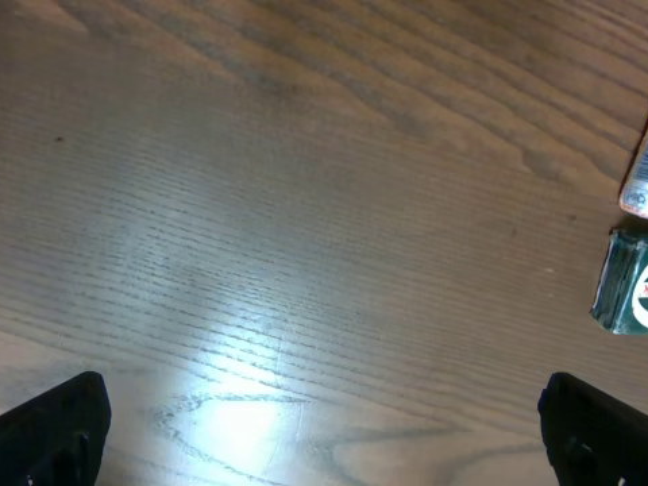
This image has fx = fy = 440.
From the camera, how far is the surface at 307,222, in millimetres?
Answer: 256 mm
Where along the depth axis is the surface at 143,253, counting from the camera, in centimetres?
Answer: 25.2 cm
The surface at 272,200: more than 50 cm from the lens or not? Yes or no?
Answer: no
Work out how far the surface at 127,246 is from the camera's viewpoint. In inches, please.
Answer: 9.8 in
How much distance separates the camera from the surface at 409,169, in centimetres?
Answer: 25.3 cm
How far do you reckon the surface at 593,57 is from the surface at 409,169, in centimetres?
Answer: 11.9 cm
